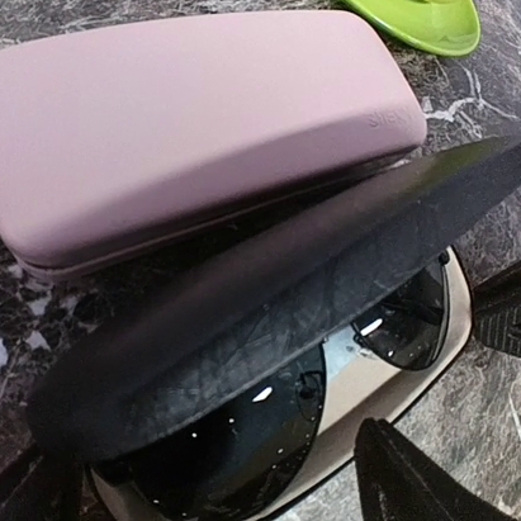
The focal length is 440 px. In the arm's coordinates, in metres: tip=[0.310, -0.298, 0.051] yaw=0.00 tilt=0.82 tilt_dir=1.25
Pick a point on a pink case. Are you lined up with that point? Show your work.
Pink case: at (126, 137)
Spot straight below the gripper: (215, 446)
Gap right in the image ≈ -0.024 m
Gap up in the image ≈ 0.081 m
Image right, in the arm's axes = (cos(yaw), sin(yaw)) = (cos(0.00), sin(0.00)) = (1.000, 0.000)
Image up, in the arm's axes = (-sin(yaw), cos(yaw)) = (0.000, 1.000)
Move = gap right × image right + gap up × image up = -0.024 × (1.000, 0.000) + 0.081 × (0.000, 1.000) = (-0.024, 0.081) m
Goal = tip + move = (0.310, -0.298) + (-0.024, 0.081) = (0.286, -0.217) m
Length of the move = √((-0.024)² + 0.081²) = 0.084 m
Lined up (within 0.02 m)? 0.084 ≥ 0.02, so no
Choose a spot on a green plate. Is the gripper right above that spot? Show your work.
Green plate: at (444, 29)
Spot straight below the gripper: (215, 446)
Gap right in the image ≈ 0.162 m
Gap up in the image ≈ 0.208 m
Image right, in the arm's axes = (cos(yaw), sin(yaw)) = (cos(0.00), sin(0.00)) = (1.000, 0.000)
Image up, in the arm's axes = (-sin(yaw), cos(yaw)) = (0.000, 1.000)
Move = gap right × image right + gap up × image up = 0.162 × (1.000, 0.000) + 0.208 × (0.000, 1.000) = (0.162, 0.208) m
Goal = tip + move = (0.310, -0.298) + (0.162, 0.208) = (0.472, -0.090) m
Length of the move = √(0.162² + 0.208²) = 0.264 m
Lined up (within 0.02 m)? 0.264 ≥ 0.02, so no
